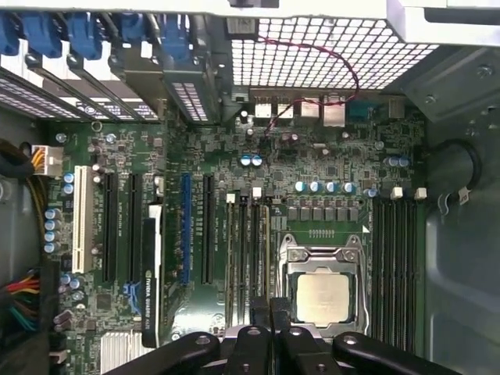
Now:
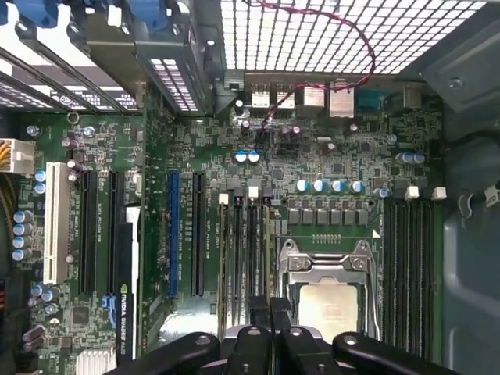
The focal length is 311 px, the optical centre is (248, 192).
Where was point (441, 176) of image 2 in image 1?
[424, 178]
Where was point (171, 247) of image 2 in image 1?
[184, 240]
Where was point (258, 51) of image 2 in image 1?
[261, 72]
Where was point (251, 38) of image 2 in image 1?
[255, 62]
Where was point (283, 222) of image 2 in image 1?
[283, 218]
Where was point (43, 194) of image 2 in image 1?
[71, 194]
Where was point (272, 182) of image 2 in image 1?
[273, 183]
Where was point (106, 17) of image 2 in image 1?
[139, 51]
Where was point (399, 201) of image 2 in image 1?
[386, 200]
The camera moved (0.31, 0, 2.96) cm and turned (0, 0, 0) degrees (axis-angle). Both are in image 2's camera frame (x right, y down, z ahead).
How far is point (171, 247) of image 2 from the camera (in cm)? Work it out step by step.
Same point in image 1: (184, 240)
Lens distortion: small
Without the rotation = (184, 240) rotated by (0, 0, 0) degrees = (184, 240)
Shift in x = 184 − 171 = 13 px
Pixels from centre = 184 − 248 = -64 px
Depth = (focal length × move right − pixels from centre × move ahead) / shift = (311 × 0.31 − (-64) × 2.96) / 13 = (96.41 − (-189.44)) / 13 = 285.85 / 13 = 22.0 cm
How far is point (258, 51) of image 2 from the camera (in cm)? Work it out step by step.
Same point in image 1: (261, 72)
Lens distortion: small
Without the rotation = (261, 72) rotated by (0, 0, 0) degrees = (261, 72)
Shift in y = 72 − 51 = 21 px
Pixels from centre = 72 − 192 = -120 px
Depth = (focal length × move down − pixels from centre × move ahead) / shift = (311 × 0 − (-120) × 2.96) / 21 = (0 − (-355.2)) / 21 = 355.2 / 21 = 16.9 cm
